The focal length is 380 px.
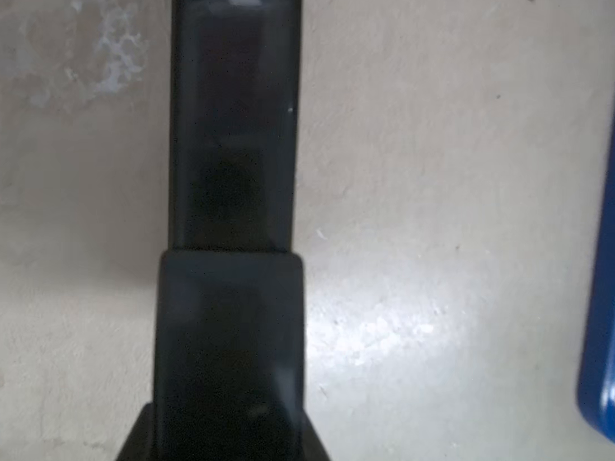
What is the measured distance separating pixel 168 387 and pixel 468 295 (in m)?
0.109

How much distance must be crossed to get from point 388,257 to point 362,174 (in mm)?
27

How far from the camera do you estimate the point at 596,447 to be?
0.167 metres

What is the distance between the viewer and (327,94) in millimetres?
113

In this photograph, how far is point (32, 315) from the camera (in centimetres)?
11.3

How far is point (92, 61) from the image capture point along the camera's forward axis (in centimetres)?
9.7

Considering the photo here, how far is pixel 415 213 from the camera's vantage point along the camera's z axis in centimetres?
12.9

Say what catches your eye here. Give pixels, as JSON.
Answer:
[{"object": "black stapler", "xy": [231, 117]}]

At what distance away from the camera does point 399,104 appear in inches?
4.66

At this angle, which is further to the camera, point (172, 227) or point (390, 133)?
point (390, 133)

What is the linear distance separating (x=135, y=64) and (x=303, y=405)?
93 mm

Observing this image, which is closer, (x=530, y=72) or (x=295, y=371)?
(x=295, y=371)

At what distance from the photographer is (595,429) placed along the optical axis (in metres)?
0.160

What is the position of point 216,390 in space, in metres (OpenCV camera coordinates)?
(-0.016, 0.025, 0.063)

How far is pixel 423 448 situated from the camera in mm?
155

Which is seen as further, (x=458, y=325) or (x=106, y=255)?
(x=458, y=325)

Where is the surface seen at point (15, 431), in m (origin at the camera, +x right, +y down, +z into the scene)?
(-0.109, 0.071, 0.123)

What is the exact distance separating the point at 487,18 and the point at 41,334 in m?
0.167
